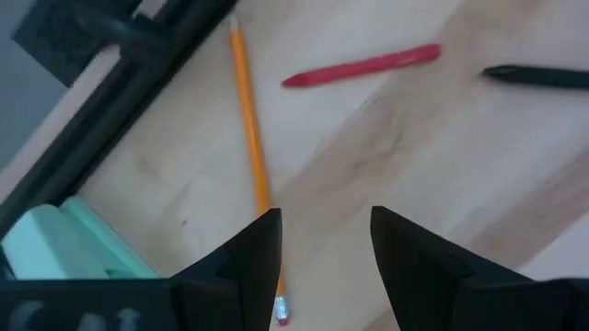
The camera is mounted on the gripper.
- Suppose the image is rotated so its right edge becomes the top edge. Would the black pen @ (539, 75) be above or below the orange pencil @ (250, 138)?
(A) above (B) below
- (A)
- To make the black pen @ (539, 75)'s bounding box enclose the orange pencil @ (250, 138) as well, do you extend it on the left or right side?
(A) left (B) right
- (A)
- Which way, left or right, should the view swing so the shot moves off the pale green block @ (55, 244) and onto the red crayon @ (363, 67)?
(A) right (B) left
- (A)
